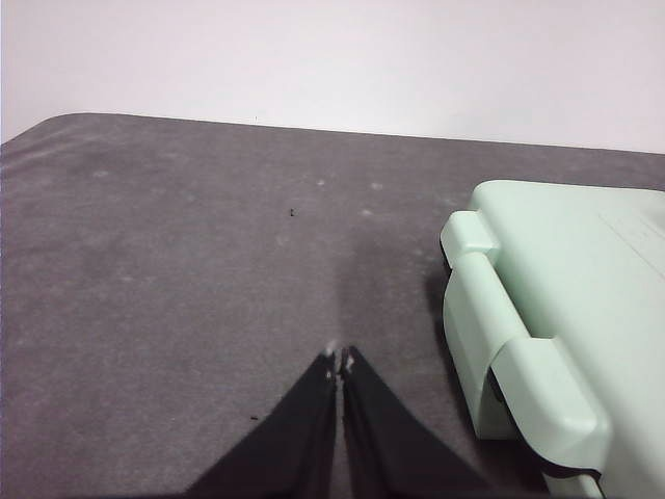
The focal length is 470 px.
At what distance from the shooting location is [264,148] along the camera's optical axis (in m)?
0.61

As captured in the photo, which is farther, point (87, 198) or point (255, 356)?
point (87, 198)

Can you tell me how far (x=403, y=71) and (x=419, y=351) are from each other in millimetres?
473

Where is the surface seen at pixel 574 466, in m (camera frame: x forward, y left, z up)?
(0.175, -0.086, -0.080)

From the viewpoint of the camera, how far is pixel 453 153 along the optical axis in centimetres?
65.3

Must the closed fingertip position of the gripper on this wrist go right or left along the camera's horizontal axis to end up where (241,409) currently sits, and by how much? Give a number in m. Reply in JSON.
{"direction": "left", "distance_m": 0.055}

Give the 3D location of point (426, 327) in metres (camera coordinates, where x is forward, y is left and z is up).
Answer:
(0.330, -0.060, -0.055)

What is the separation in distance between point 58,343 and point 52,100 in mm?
508

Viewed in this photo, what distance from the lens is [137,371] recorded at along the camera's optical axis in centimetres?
27.6

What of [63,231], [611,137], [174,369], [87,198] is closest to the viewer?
[174,369]

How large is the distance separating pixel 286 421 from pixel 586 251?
0.23 metres

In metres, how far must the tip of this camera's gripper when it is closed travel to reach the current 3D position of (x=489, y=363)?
0.12

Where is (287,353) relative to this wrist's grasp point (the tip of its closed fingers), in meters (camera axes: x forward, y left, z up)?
(0.175, 0.035, -0.036)

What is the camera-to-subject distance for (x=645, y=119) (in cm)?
71.3

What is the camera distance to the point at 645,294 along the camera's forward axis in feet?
0.74

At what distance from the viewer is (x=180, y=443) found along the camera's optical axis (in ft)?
0.78

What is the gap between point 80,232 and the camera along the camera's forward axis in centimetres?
40.0

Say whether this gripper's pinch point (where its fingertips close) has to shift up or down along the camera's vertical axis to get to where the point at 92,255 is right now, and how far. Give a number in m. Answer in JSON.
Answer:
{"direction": "up", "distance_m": 0.026}

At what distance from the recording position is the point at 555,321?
0.21 metres

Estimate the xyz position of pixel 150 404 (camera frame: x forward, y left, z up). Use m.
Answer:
(0.257, 0.103, -0.084)

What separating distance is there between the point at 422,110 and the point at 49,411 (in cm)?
59.3

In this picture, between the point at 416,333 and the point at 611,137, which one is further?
the point at 611,137

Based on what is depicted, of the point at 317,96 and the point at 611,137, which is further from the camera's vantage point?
the point at 611,137

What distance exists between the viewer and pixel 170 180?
0.50m

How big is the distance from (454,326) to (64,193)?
0.39 metres

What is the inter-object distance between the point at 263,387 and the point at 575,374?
165 mm

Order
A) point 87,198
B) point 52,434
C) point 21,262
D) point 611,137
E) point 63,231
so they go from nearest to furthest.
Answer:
point 52,434 → point 21,262 → point 63,231 → point 87,198 → point 611,137
